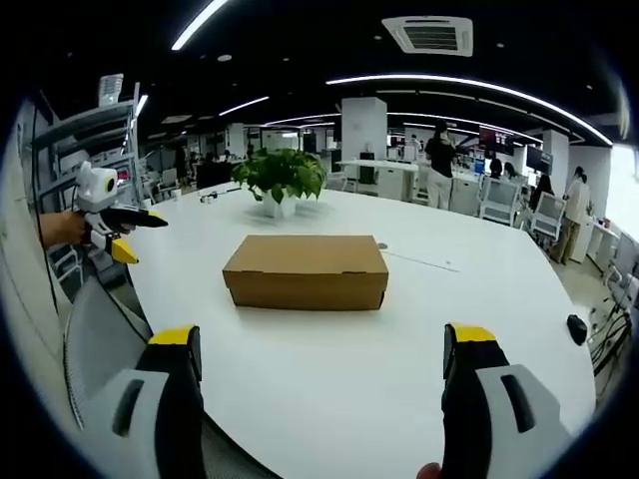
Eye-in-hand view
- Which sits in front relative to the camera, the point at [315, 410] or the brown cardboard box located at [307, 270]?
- The point at [315, 410].
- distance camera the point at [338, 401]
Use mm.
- 216 millimetres.
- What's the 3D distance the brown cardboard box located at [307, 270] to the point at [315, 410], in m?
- 0.224 metres.
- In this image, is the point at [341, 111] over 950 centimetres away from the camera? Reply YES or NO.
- NO.
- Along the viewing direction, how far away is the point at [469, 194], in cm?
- 231.1 centimetres.
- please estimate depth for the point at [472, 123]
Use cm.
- 425.7 centimetres.
